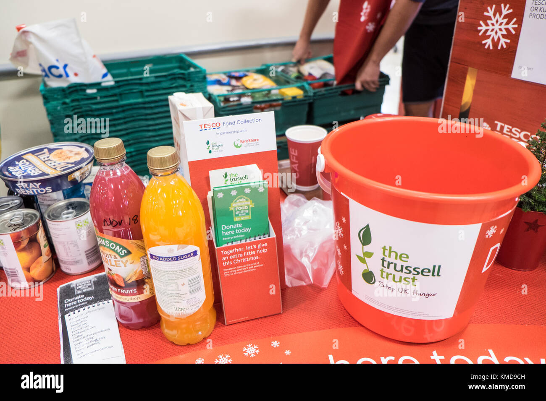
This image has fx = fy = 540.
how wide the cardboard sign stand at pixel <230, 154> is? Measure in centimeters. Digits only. 14
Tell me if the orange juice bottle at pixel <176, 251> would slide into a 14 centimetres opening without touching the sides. Yes.
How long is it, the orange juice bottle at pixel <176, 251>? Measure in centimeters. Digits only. 27
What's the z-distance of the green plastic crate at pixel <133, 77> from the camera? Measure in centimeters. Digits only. 141
